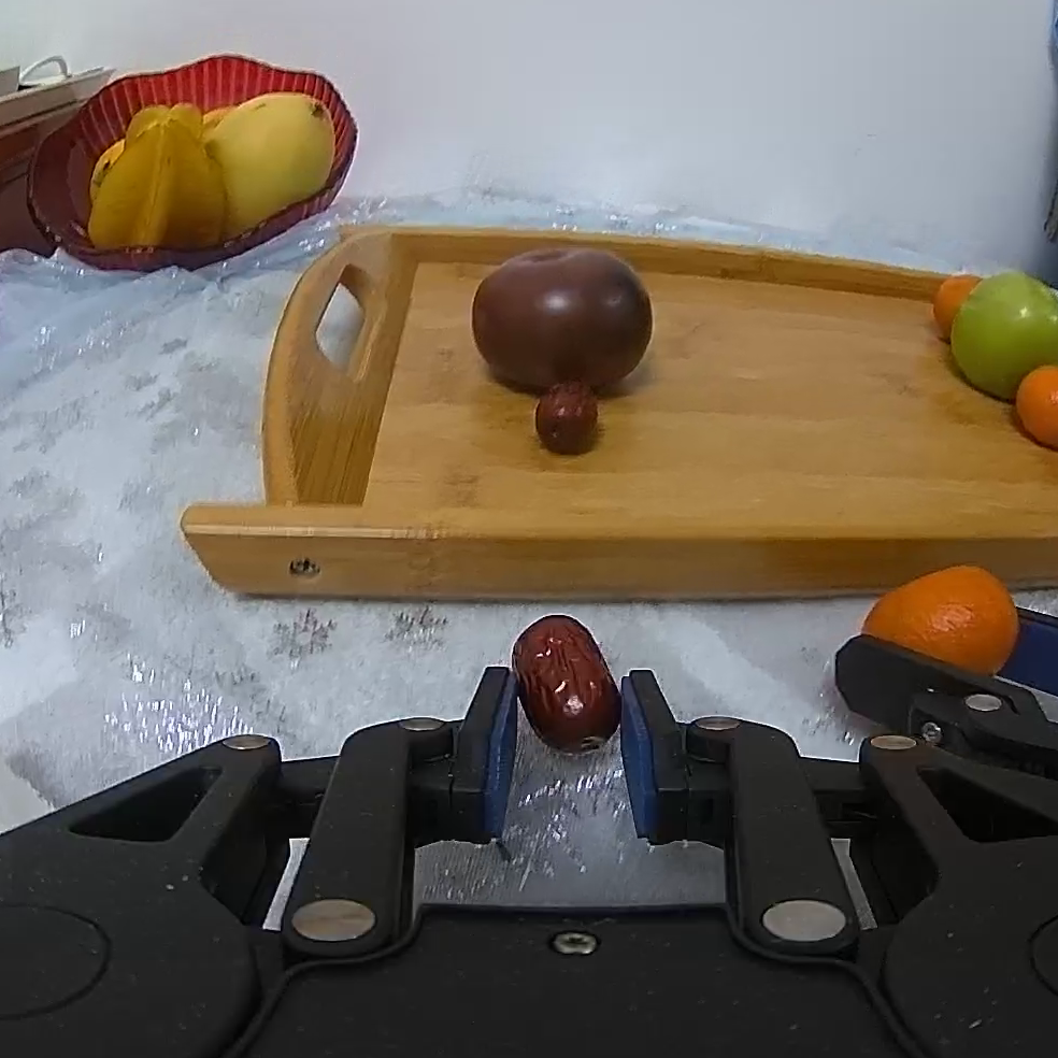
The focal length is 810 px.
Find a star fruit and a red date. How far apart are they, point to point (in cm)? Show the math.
Star fruit: at (165, 188), depth ≈ 36.8 cm
Red date: at (568, 419), depth ≈ 25.2 cm
Offset across the image ≈ 25.8 cm
Depth offset = 36.8 - 25.2 = 11.6 cm
Distance = sqrt(offset across the image^2 + depth offset^2) = sqrt(25.8^2 + 11.6^2) = 28.3 cm
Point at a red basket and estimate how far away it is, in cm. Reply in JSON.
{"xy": [73, 140], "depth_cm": 42.8}
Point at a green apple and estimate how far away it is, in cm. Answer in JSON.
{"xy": [1011, 336], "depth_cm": 31.2}
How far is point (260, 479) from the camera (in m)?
0.248
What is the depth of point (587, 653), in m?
0.162
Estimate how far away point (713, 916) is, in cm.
6.2
